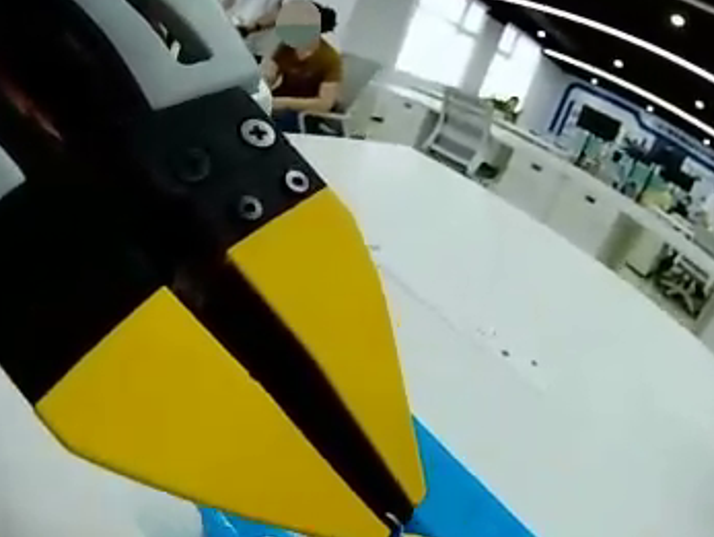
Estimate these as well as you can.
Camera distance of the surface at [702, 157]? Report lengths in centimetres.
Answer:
about 397.7 cm
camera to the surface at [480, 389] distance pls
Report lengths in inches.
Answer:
about 13.7 in
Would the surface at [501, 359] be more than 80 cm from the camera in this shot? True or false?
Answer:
false
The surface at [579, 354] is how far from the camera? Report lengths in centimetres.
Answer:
about 45.5 cm
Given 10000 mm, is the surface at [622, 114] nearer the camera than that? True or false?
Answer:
true
